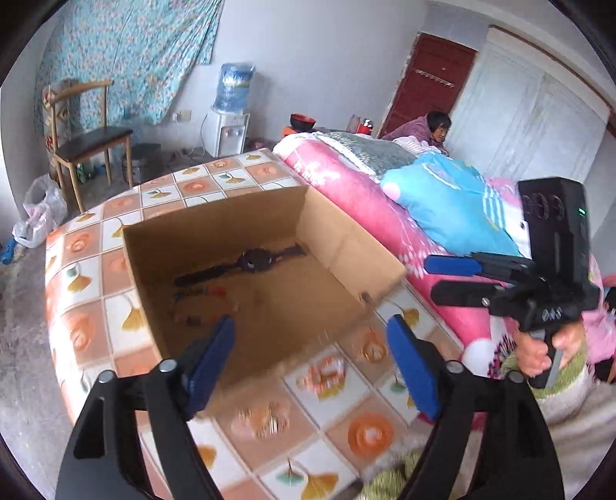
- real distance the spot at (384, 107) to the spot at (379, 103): 145mm
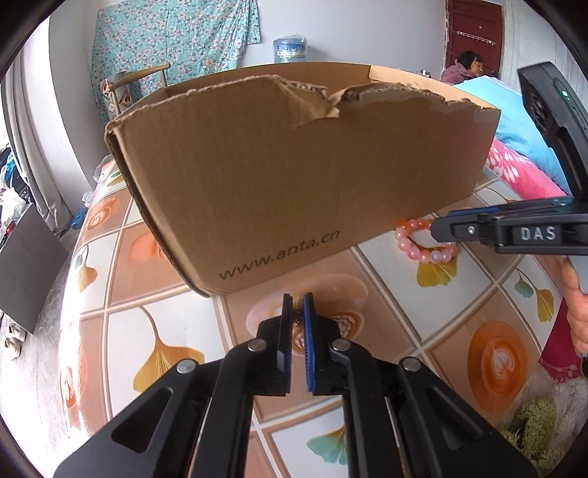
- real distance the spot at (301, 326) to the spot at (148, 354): 98mm
